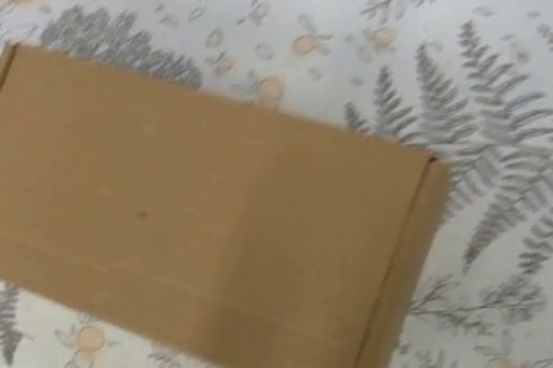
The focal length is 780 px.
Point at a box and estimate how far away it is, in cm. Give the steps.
Position in the image: (218, 220)
Edge pixels: (146, 337), (231, 101)
Apparent size = √((231 − 146)² + (337 − 101)²) = 251 px
True size ≈ 9.1 cm
Distance from the camera = focal length × true size ÷ apparent size = 780 × 9.1 ÷ 251 = 28.3 cm
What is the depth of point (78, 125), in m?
0.299
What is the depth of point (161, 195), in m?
0.286
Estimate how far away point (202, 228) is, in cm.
28.0
